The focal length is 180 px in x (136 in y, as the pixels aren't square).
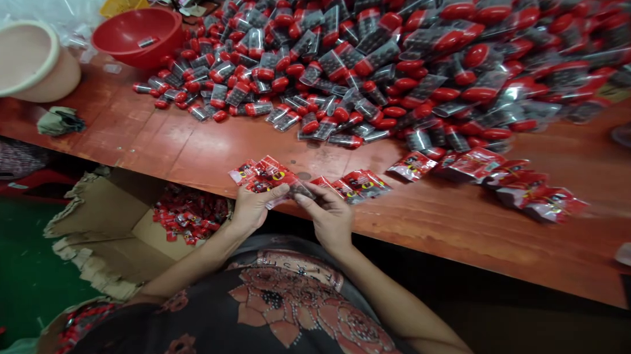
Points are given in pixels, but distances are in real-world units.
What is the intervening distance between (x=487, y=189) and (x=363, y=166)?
0.740 feet

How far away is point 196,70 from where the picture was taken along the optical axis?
0.423m

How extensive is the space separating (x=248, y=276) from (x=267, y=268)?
4.3 cm

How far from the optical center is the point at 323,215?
27.8 centimetres

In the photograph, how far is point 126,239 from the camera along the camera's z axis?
54.7cm

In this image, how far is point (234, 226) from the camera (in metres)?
0.249

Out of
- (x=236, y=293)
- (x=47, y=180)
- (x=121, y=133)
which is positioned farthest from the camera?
(x=47, y=180)

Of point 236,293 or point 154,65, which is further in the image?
point 154,65

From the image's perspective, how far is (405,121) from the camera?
45.1 centimetres

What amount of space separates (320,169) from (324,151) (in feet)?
0.186

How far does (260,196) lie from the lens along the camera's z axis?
0.867 ft

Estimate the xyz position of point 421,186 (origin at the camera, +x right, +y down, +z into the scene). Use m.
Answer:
(0.194, 0.025, 0.448)

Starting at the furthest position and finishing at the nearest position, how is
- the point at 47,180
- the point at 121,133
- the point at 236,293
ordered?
the point at 47,180 > the point at 121,133 > the point at 236,293

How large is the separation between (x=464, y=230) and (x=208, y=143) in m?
0.580

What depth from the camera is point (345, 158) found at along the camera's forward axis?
1.461ft

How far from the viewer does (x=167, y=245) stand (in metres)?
0.619

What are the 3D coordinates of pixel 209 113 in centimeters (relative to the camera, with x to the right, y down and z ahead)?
(-27.5, -23.0, 42.5)

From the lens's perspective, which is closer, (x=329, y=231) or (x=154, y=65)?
(x=329, y=231)

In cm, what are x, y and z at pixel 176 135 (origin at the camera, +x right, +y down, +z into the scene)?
(-36.5, -15.2, 40.1)

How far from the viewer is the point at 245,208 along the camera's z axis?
0.842ft

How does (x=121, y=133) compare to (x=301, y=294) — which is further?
(x=121, y=133)

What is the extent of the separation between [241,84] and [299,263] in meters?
0.520

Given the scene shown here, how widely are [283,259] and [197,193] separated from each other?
0.542 meters
